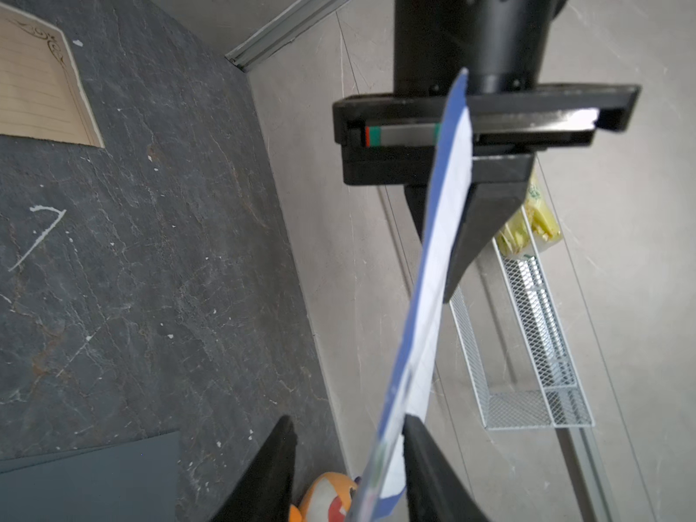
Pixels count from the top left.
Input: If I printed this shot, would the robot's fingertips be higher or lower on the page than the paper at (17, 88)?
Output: Lower.
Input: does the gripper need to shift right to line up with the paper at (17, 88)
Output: No.
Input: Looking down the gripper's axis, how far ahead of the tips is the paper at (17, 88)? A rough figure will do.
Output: 0.24 meters.
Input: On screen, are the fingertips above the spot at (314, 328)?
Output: No.
